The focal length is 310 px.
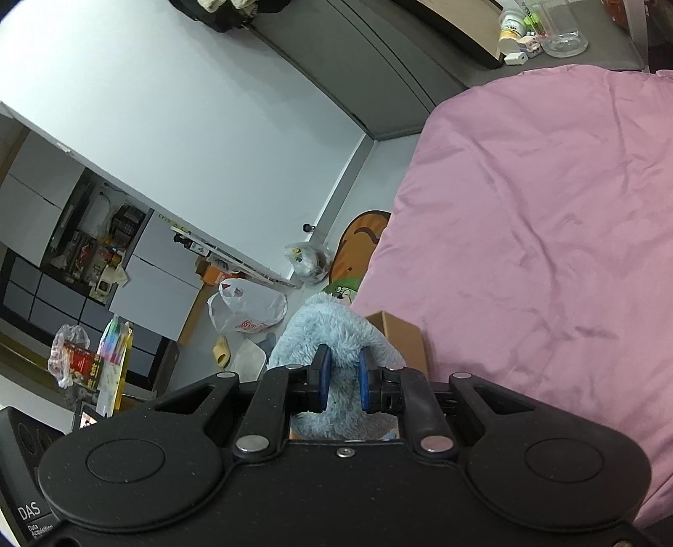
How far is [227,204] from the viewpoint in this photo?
1200 millimetres

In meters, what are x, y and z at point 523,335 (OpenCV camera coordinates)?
(0.186, 0.061, 0.291)

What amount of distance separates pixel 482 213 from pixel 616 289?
212 millimetres

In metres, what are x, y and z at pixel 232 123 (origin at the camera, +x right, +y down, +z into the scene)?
(-0.478, -0.646, 1.138)

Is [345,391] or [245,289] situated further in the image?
[245,289]

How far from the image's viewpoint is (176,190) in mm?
1055

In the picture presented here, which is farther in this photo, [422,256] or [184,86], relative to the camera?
[184,86]

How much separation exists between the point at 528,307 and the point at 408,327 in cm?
13.9

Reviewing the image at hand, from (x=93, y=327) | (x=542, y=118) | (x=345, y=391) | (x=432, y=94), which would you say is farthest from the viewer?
(x=93, y=327)

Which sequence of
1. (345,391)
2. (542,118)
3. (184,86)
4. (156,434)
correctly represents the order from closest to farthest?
(156,434) → (345,391) → (542,118) → (184,86)

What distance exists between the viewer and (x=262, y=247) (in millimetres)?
1332

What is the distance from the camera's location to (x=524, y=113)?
386 mm

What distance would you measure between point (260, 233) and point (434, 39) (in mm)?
1023

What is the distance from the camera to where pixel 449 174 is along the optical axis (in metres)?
0.460

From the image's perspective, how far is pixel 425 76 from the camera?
3.397 ft

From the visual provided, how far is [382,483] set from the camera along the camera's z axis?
1.81 inches

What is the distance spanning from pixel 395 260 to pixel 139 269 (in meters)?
2.145

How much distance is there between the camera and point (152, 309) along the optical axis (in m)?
2.032

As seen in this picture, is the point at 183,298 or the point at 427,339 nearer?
the point at 427,339

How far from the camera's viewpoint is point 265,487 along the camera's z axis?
4.4cm

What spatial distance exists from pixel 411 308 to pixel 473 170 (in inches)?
8.97

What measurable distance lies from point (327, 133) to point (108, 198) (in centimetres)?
199.4

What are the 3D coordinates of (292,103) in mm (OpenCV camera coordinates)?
(-253, -811, 1287)
